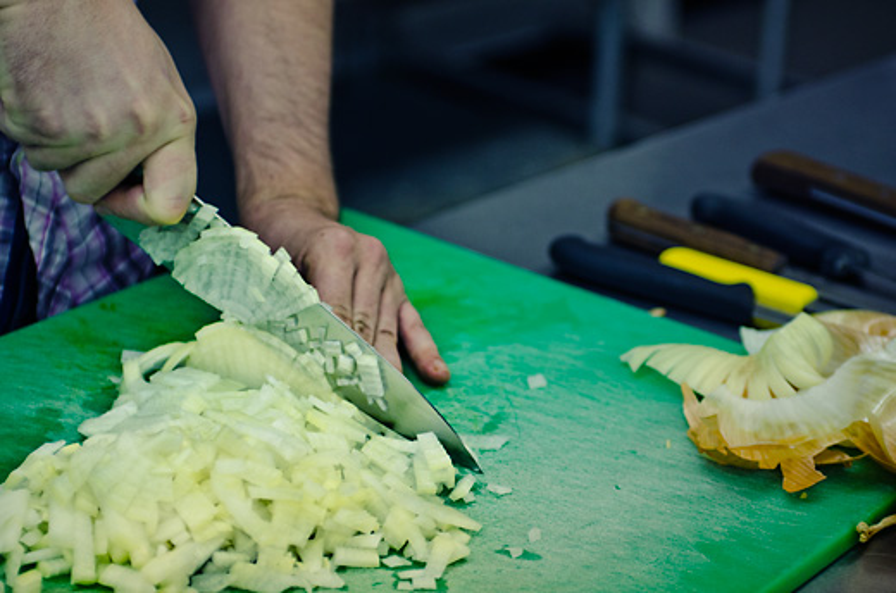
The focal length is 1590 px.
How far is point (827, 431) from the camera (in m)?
0.796
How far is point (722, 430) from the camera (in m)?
0.811
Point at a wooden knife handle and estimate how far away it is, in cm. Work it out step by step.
Location: (684, 235)
Endpoints: (609, 216), (786, 262)
Size in the image = sqrt((786 - 609)^2 + (262 - 216)^2) = 183 px
Physical size ≈ 11.5 cm
Depth = focal length * physical size / size in the image = 1590 * 11.5 / 183 = 99.9 cm
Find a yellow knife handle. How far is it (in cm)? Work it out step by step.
Location: (743, 274)
Endpoints: (662, 252), (812, 302)
Size in the image = sqrt((812 - 662)^2 + (302 - 252)^2) = 158 px
Physical size ≈ 9.3 cm
Depth = focal length * physical size / size in the image = 1590 * 9.3 / 158 = 93.6 cm
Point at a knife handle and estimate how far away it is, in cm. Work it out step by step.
Location: (652, 280)
Endpoints: (550, 249), (752, 311)
Size in the image = sqrt((752 - 550)^2 + (311 - 249)^2) = 211 px
Physical size ≈ 12.7 cm
Depth = focal length * physical size / size in the image = 1590 * 12.7 / 211 = 95.7 cm
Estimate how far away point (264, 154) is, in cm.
100.3
